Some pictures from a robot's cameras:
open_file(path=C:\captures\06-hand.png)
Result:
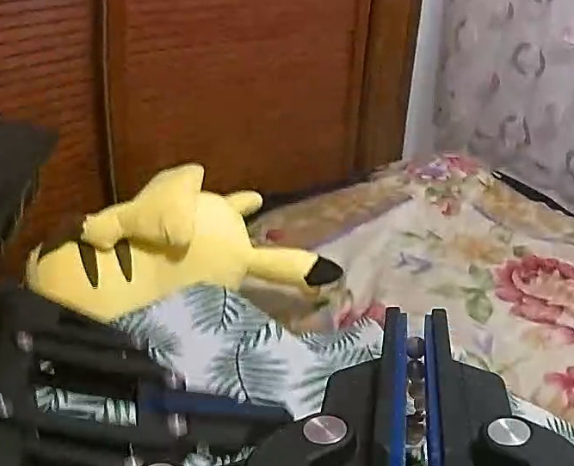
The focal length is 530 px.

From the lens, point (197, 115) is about 1.146 m away.
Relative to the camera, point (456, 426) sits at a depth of 0.082 m.
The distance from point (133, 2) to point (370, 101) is 0.784 m.
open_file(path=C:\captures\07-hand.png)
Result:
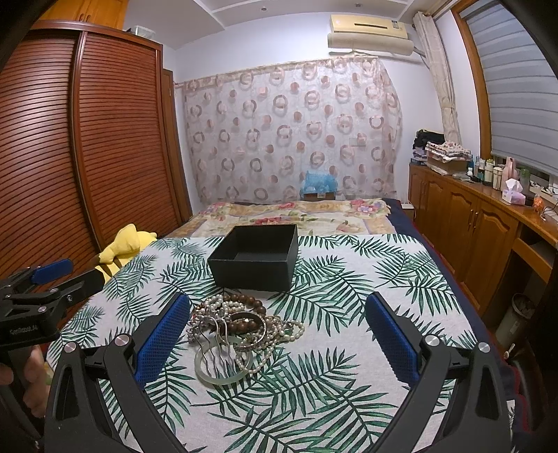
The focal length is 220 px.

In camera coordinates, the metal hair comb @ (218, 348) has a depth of 0.236 m.
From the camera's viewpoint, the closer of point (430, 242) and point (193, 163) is point (430, 242).
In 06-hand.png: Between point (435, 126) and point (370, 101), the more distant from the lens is point (435, 126).
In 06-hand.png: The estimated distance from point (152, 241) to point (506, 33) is 1.789 m.
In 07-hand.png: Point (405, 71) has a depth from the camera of 1.429 m.
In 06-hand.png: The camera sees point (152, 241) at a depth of 0.835 m.
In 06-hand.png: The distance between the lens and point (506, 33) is 1.954 m.
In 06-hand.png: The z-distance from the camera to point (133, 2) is 0.934 m.
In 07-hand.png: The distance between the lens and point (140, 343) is 0.063 m.
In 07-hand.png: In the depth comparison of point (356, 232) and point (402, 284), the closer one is point (402, 284).
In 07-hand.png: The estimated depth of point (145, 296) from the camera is 0.336 m.
